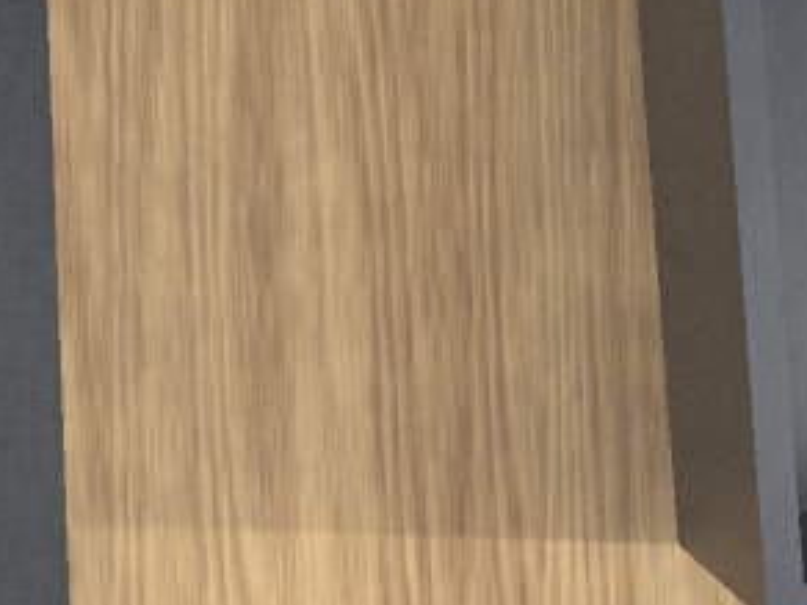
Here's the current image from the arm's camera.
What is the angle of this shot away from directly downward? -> about 5 deg
